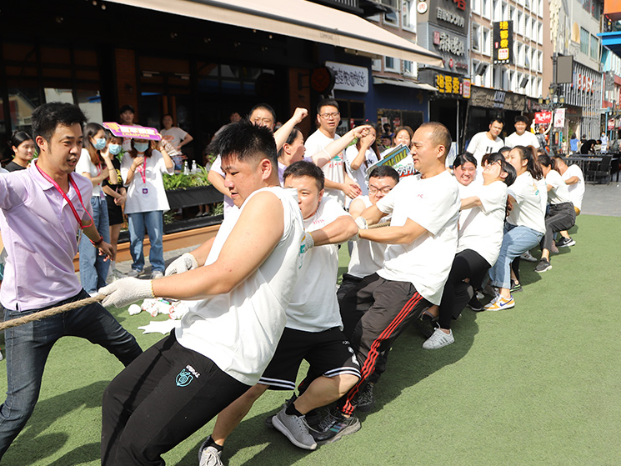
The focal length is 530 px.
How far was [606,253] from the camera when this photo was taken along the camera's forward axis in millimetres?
7734

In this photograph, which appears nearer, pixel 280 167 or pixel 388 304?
pixel 388 304

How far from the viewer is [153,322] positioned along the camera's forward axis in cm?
511

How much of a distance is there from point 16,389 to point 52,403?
1.25 metres

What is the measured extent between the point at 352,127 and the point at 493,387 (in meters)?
13.1

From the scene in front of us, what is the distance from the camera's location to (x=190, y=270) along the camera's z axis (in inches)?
89.3

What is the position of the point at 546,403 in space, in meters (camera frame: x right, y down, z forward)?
(1.51, 1.09, 3.44)

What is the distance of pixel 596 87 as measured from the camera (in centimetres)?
5128

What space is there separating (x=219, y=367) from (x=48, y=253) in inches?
47.6

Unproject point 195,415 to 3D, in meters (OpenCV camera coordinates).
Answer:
(-0.46, 0.73, 2.12)

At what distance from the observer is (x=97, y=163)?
6229 mm

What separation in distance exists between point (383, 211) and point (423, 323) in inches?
56.2

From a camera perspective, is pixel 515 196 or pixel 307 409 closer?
pixel 307 409

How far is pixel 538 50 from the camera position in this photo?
124ft

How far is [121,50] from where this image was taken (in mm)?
9825

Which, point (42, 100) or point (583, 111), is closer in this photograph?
point (42, 100)

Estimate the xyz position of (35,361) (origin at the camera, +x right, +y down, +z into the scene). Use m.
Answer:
(-1.32, 0.62, 2.56)

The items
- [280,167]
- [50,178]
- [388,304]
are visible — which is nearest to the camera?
[50,178]

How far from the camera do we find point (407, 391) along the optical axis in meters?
3.69

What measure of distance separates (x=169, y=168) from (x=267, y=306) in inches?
209

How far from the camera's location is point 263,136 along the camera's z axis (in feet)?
7.65

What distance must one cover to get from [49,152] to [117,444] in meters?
1.49

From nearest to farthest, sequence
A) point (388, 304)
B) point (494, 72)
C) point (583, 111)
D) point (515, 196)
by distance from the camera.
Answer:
point (388, 304), point (515, 196), point (494, 72), point (583, 111)
